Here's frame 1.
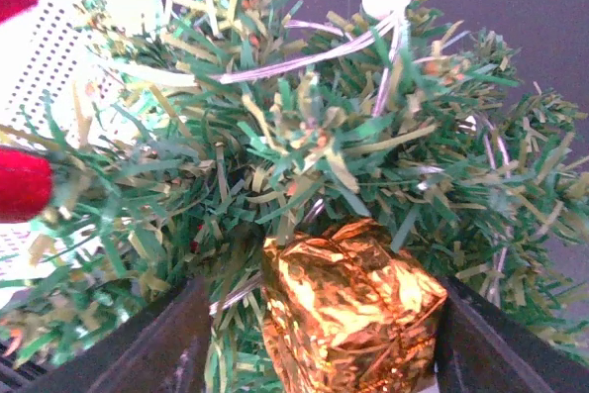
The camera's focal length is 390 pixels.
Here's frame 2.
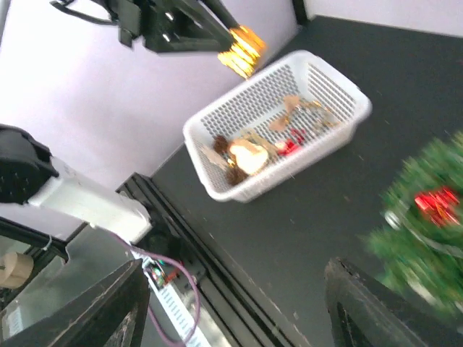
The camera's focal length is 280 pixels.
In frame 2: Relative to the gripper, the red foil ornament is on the right.
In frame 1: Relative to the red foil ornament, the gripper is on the right.
